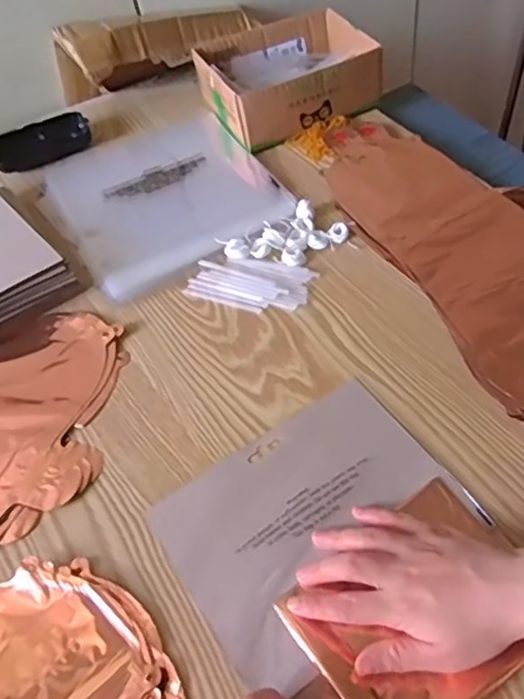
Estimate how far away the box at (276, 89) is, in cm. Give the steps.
Edges: (206, 102), (382, 49)
Actual span: about 21.2 cm
Apparent span = sqrt((382 - 206)^2 + (102 - 49)^2) = 184 px
Focal length: about 630 px
Distance = focal length * actual span / apparent span = 630 * 21.2 / 184 = 72.6 cm
